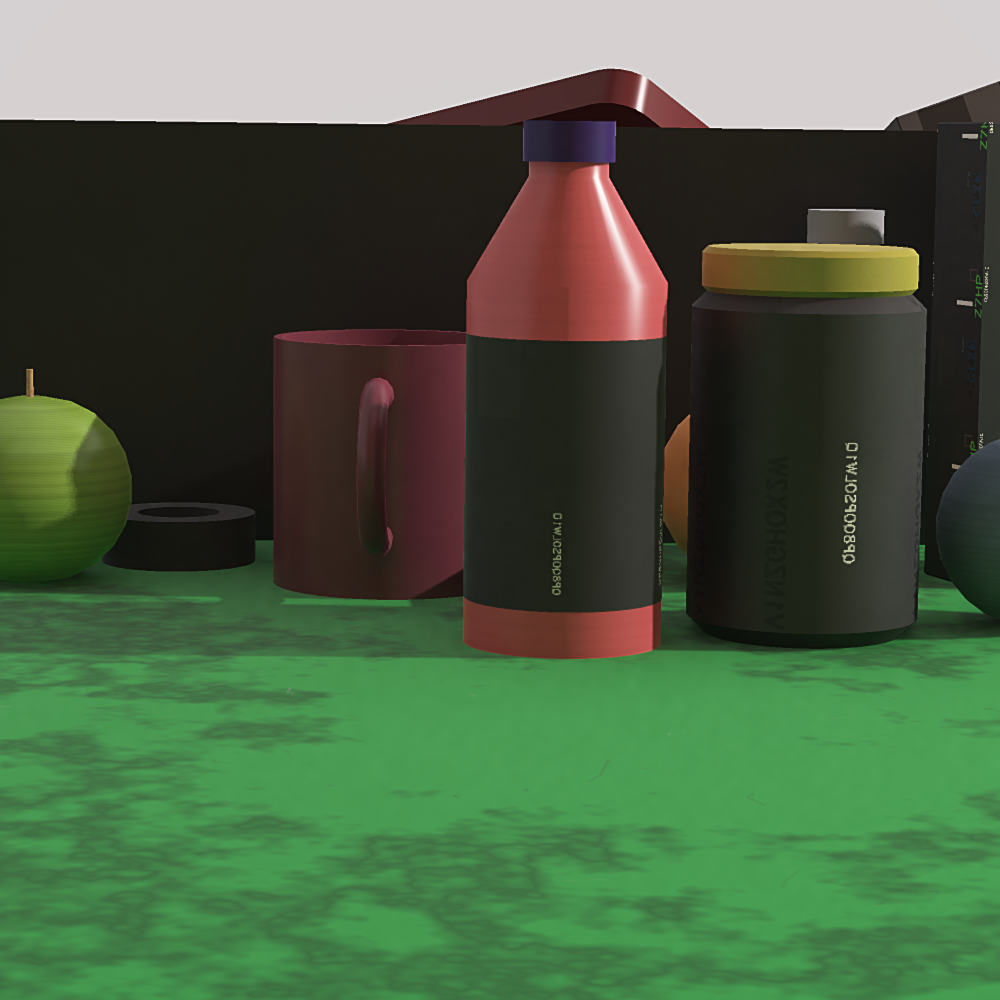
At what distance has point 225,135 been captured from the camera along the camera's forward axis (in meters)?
1.17

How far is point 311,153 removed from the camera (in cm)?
116.9

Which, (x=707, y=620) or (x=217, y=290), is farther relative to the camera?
(x=217, y=290)

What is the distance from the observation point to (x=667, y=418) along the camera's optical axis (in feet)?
3.90

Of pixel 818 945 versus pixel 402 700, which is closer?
pixel 818 945

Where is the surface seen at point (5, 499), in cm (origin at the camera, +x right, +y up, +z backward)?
(-17.7, 0.0, -103.4)

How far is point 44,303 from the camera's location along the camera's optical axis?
3.847ft

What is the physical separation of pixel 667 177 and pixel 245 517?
0.734ft

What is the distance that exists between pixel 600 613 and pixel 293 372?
0.591 ft

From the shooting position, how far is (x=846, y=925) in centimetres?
61.6

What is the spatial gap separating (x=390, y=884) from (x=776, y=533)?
32.6 centimetres

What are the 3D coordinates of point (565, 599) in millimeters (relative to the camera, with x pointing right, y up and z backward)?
(21, -32, -924)

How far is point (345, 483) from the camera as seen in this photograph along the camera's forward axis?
3.404 ft

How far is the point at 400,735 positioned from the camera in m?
0.81

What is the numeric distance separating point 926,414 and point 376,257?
235 mm

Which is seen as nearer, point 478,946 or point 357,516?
point 478,946

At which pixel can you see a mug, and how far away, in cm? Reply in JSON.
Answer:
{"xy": [369, 463], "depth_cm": 99.7}

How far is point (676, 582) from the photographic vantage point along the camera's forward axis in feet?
3.57

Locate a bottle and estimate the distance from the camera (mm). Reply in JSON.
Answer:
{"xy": [565, 415], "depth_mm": 917}
